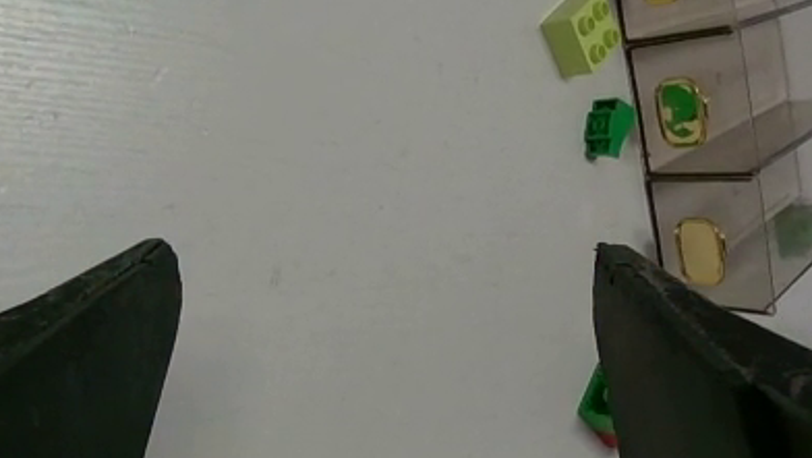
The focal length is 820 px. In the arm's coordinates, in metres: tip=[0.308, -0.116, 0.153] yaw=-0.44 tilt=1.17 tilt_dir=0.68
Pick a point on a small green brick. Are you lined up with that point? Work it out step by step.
Small green brick: at (581, 32)
Where the gripper would land, going straight down: (67, 255)
Error right in the image ≈ 0.239 m
Error up in the image ≈ 0.110 m
Image right, in the arm's axes = (cos(yaw), sin(yaw)) = (cos(-0.44), sin(-0.44)) = (0.905, -0.426)
Image up, in the arm's axes = (-sin(yaw), cos(yaw)) = (0.426, 0.905)
Move = error right · image right + error up · image up = 0.239 · (0.905, -0.426) + 0.110 · (0.426, 0.905) = (0.263, -0.002) m
Target = tip + move = (0.308, -0.116) + (0.263, -0.002) = (0.571, -0.118) m
Length of the move = √(0.263² + (-0.002)²) = 0.263 m
Lined up (within 0.02 m)? 0.263 ≥ 0.02, so no
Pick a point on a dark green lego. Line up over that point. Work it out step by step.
Dark green lego: at (607, 125)
Where the gripper would land, going straight down: (67, 255)
Error right in the image ≈ 0.275 m
Error up in the image ≈ 0.069 m
Image right, in the arm's axes = (cos(yaw), sin(yaw)) = (cos(-0.44), sin(-0.44)) = (0.905, -0.426)
Image up, in the arm's axes = (-sin(yaw), cos(yaw)) = (0.426, 0.905)
Move = error right · image right + error up · image up = 0.275 · (0.905, -0.426) + 0.069 · (0.426, 0.905) = (0.278, -0.055) m
Target = tip + move = (0.308, -0.116) + (0.278, -0.055) = (0.586, -0.171) m
Length of the move = √(0.278² + (-0.055)²) = 0.283 m
Already lined up (within 0.02 m)? 0.283 ≥ 0.02, so no
